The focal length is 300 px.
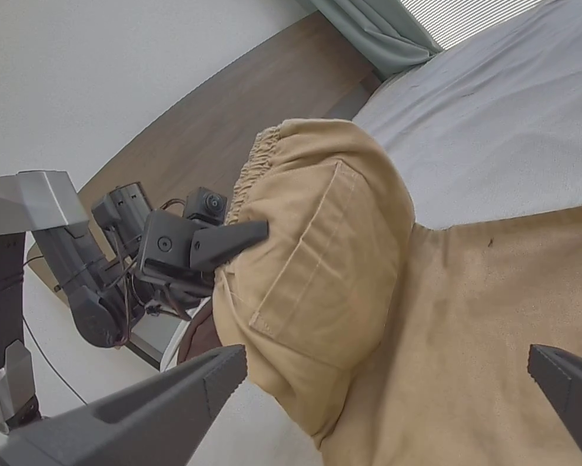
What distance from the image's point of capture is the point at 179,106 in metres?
1.006

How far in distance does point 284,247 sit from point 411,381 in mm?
152

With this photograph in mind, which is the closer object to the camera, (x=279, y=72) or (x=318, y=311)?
(x=318, y=311)

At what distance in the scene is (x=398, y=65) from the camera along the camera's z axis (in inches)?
43.52

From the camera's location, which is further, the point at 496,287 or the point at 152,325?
the point at 152,325

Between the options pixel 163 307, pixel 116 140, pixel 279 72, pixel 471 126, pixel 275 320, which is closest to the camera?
pixel 275 320

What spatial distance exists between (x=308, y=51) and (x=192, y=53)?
18.58 inches

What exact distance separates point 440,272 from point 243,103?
39.42 inches

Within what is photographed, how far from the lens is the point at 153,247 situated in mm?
222

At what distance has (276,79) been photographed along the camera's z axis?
3.688 feet

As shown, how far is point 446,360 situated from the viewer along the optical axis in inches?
8.26

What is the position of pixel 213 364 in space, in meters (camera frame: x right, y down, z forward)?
(-0.024, 0.038, 0.090)

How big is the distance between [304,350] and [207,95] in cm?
105.4

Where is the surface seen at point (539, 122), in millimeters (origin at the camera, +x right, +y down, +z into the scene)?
(301, -134, 276)

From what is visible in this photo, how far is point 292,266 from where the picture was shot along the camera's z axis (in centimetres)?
18.6

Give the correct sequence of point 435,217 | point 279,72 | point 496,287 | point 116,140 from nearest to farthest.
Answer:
point 496,287 → point 435,217 → point 116,140 → point 279,72

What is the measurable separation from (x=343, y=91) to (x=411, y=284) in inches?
45.24

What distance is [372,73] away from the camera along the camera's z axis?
4.199 feet

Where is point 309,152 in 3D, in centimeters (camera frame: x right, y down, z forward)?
(1.2, -5.7, 21.4)

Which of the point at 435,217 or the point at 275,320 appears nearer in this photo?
the point at 275,320

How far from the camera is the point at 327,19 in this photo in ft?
3.695

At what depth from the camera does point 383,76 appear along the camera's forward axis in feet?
4.088

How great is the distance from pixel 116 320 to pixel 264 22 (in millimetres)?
1278
